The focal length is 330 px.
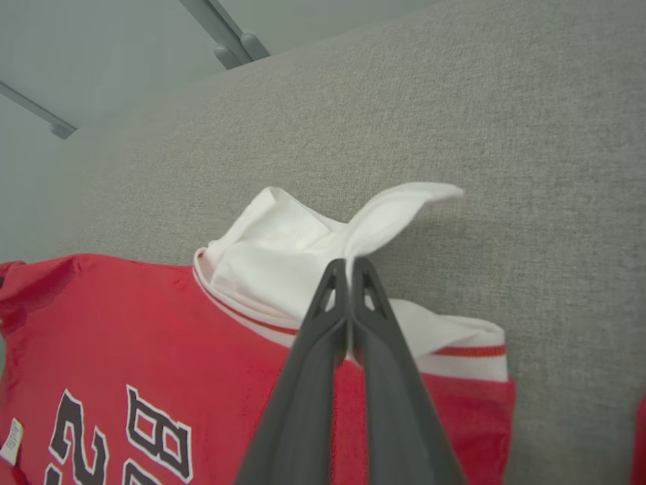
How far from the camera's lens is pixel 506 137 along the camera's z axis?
14.8cm

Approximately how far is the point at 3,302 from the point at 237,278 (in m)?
0.28

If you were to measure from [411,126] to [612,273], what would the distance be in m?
0.11

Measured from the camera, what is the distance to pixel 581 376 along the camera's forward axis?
10.3cm

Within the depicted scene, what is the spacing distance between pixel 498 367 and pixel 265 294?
0.312 ft

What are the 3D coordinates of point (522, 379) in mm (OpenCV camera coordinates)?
(69, 47, 111)

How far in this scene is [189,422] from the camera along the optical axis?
16.7cm

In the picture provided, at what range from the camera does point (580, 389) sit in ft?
0.34

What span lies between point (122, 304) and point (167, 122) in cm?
19.8

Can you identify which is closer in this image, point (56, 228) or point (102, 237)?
point (102, 237)

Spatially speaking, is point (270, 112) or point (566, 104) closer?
point (566, 104)

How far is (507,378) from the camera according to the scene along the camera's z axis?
110mm

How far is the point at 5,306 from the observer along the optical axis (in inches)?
11.80

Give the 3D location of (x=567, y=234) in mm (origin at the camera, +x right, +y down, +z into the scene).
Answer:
(93, -3, 121)

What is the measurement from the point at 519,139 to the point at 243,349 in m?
0.17

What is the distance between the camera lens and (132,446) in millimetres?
182

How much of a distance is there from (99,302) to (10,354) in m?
0.14

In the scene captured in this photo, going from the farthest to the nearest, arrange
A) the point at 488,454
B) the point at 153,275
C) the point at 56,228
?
1. the point at 56,228
2. the point at 153,275
3. the point at 488,454

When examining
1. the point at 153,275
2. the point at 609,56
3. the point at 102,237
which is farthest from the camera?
the point at 102,237

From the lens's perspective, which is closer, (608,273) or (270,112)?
(608,273)

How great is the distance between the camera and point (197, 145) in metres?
0.28

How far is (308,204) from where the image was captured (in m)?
0.19

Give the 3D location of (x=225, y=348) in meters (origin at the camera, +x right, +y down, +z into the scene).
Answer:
(-0.050, 0.055, 0.173)
